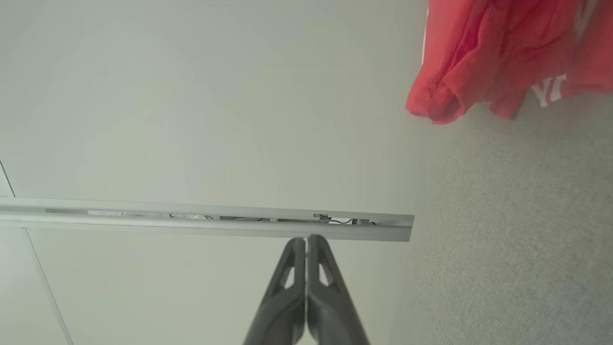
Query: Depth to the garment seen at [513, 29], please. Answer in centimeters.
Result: 18.3 cm
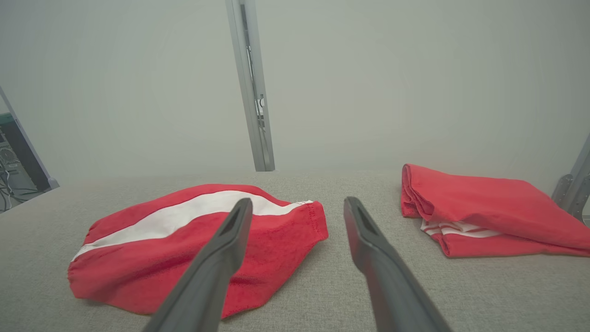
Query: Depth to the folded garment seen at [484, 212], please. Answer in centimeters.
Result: 25.5 cm
